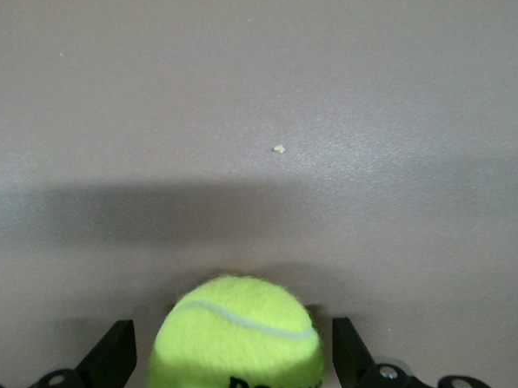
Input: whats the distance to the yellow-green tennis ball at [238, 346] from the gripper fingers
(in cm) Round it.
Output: Roughly 6 centimetres.
